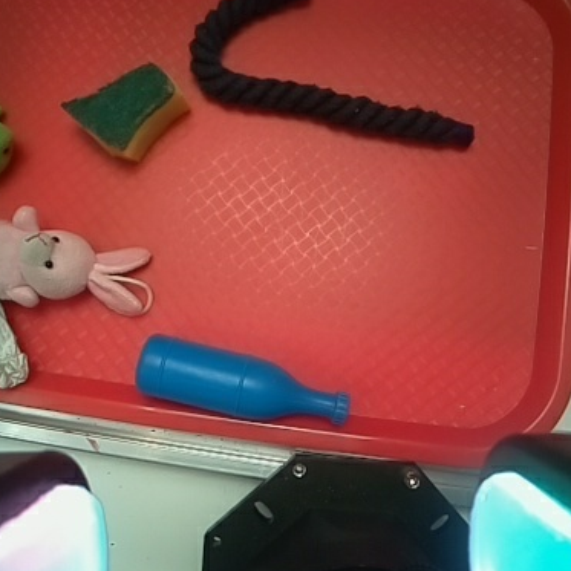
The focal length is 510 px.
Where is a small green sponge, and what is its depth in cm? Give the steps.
Position in the image: (137, 106)
Opposite edges: (95, 137), (162, 70)
Size in pixels = √((162 − 95)² + (137 − 70)²) = 95 px
Real size ≈ 5.2 cm
Depth = focal length × real size ÷ size in pixels = 510 × 5.2 ÷ 95 = 27.9 cm
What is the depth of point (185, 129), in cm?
29.8
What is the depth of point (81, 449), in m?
0.29
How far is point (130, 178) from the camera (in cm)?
29.7
